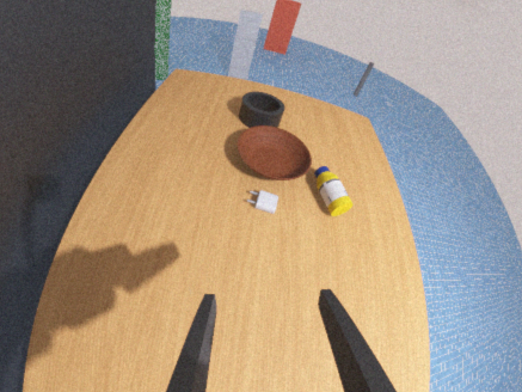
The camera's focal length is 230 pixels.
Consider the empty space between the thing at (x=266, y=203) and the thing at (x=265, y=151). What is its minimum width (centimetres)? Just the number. 2.4
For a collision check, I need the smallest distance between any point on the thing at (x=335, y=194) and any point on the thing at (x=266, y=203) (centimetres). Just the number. 8.5
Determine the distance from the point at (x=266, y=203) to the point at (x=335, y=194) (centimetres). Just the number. 12.2
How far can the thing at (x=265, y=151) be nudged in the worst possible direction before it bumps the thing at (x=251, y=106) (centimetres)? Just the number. 2.2
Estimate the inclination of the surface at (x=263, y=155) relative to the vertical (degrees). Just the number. 90
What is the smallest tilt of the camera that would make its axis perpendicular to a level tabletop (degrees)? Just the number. 39
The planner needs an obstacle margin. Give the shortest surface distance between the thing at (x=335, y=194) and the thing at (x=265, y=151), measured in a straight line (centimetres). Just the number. 1.5
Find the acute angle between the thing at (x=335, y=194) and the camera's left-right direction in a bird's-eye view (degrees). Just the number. 72
